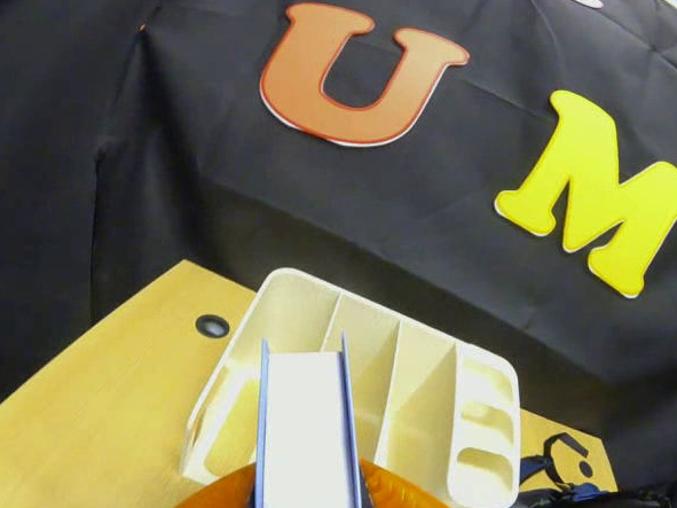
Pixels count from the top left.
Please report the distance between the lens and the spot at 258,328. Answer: 41.2 centimetres.
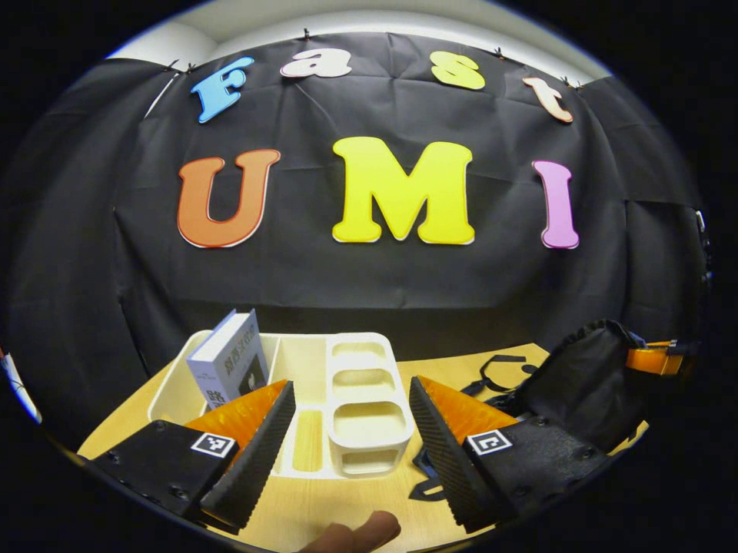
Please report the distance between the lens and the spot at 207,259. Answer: 51.2 centimetres.
